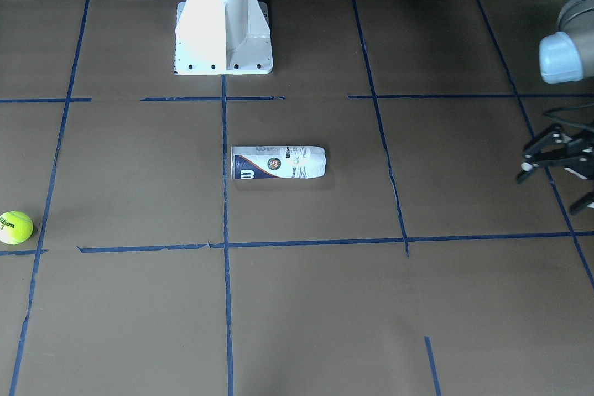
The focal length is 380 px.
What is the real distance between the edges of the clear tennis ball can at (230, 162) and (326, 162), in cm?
21.5
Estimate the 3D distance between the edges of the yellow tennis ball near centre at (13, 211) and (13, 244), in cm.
6.9
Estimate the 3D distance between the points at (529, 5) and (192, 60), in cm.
106.7
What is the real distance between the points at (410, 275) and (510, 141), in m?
0.474
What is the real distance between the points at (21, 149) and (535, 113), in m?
1.316
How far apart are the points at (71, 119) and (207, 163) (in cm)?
36.2
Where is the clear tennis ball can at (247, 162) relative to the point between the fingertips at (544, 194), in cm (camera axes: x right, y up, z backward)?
-48.9, 7.4, -21.6
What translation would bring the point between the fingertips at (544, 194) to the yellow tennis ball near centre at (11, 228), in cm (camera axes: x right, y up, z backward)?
-96.2, -6.5, -14.1
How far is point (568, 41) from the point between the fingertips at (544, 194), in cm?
23.3
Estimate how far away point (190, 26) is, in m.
1.040
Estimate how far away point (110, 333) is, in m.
0.751
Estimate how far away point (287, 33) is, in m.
1.097
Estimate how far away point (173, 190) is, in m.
0.882
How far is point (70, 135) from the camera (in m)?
0.926
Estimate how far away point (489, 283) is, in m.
0.824
